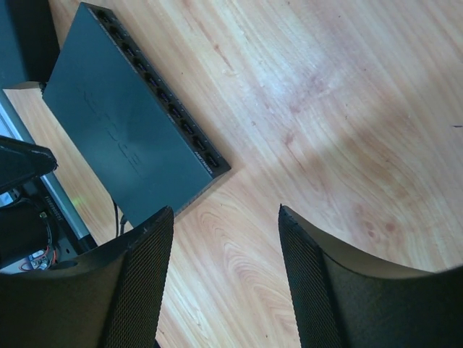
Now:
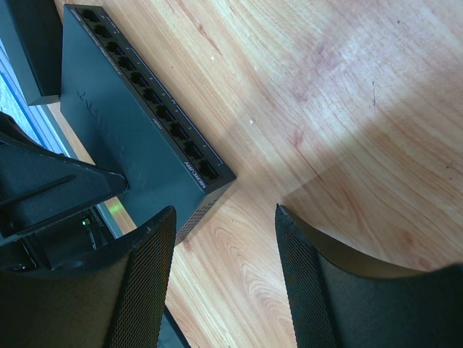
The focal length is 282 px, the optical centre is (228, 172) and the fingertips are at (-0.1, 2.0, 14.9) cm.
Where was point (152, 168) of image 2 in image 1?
[157, 157]
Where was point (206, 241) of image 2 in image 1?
[190, 226]
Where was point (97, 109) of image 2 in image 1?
[97, 101]
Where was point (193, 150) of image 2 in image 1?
[197, 143]
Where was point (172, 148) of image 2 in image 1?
[184, 141]
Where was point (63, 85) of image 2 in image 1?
[54, 75]
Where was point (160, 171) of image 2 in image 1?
[166, 159]
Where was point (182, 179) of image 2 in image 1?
[190, 166]
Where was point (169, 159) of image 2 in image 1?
[179, 149]
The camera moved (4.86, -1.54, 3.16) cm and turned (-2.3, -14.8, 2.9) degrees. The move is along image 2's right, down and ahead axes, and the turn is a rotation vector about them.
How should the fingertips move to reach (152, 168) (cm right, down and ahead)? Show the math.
In image 1: (157, 157)
Lens distortion: small
With the camera's turn undone = (157, 157) rotated by (2.3, 14.8, -2.9) degrees = (230, 148)
Parallax in x = 230 - 152 = 78 px
Pixels from centre = 230 - 228 = 2 px
Depth = (focal length * move right - pixels from centre * move ahead) / parallax = (282 * 4.86 - 2 * 3.16) / 78 = (1370.52 - 6.32) / 78 = 1364.2 / 78 = 17.5 cm
Right of the camera = (x - centre x) * depth / focal length = (152 - 228) * 17.5 / 282 = -4.7 cm
Down from the camera = (y - centre y) * depth / focal length = (168 - 172) * 17.5 / 282 = -0.2 cm
Offset = (right, down, depth) - fingertips = (-4.7, -0.2, 17.5) - (-0.1, 2.0, 14.9) = (-4.6, -2.2, 2.6) cm
Is that point where the fingertips would close? no
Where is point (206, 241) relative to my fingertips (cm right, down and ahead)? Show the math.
In image 1: (190, 226)
Lens distortion: small
With the camera's turn undone = (190, 226) rotated by (2.3, 14.8, -2.9) degrees = (266, 214)
Parallax in x = 266 - 206 = 60 px
Pixels from centre = 266 - 228 = 38 px
Depth = (focal length * move right - pixels from centre * move ahead) / parallax = (282 * 4.86 - 38 * 3.16) / 60 = (1370.52 - 120.08) / 60 = 1250.44 / 60 = 20.8 cm
Right of the camera = (x - centre x) * depth / focal length = (206 - 228) * 20.8 / 282 = -1.6 cm
Down from the camera = (y - centre y) * depth / focal length = (241 - 172) * 20.8 / 282 = 5.1 cm
Offset = (right, down, depth) - fingertips = (-1.6, 5.1, 20.8) - (-0.1, 2.0, 14.9) = (-1.5, 3.1, 5.9) cm
Is that point where the fingertips would close? no
